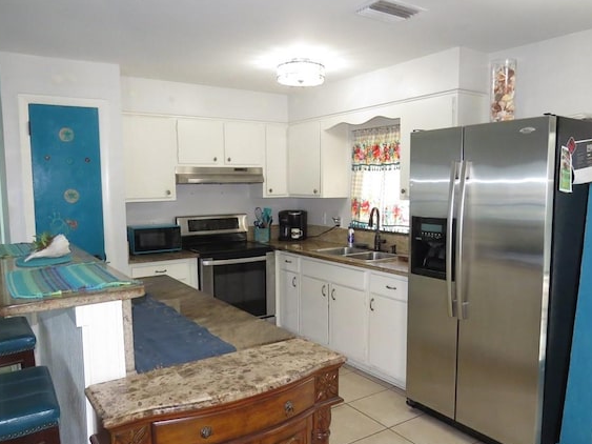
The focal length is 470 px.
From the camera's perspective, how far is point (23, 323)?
2.36 m

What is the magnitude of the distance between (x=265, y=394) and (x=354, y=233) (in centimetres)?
319

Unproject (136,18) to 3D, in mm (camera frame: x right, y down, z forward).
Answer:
(-869, -1106, 2578)

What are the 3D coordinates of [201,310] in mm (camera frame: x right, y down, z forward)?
(-439, 414, 2167)

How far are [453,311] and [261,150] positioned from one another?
2.70 m

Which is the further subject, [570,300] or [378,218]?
[378,218]

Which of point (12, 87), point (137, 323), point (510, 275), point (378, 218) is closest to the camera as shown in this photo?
point (137, 323)

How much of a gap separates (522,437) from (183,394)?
6.49 ft

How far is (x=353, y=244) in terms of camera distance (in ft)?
14.6

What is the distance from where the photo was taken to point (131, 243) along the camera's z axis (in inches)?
160

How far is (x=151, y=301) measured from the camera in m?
2.32

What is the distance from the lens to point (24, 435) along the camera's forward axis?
1.53m

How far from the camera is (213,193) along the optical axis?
16.0 ft

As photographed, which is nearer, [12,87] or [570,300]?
[570,300]

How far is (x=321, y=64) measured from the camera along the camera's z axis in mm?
3340

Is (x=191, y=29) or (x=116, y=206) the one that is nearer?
(x=191, y=29)

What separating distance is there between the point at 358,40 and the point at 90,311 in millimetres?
2338

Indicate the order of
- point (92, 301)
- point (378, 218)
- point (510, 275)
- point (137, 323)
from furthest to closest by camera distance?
1. point (378, 218)
2. point (510, 275)
3. point (137, 323)
4. point (92, 301)

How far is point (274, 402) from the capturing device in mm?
1425

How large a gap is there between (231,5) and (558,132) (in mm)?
1751

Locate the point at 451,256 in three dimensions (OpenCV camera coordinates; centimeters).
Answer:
(89, 20, 265)

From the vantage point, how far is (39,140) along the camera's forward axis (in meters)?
3.38

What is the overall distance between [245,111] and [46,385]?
11.2ft
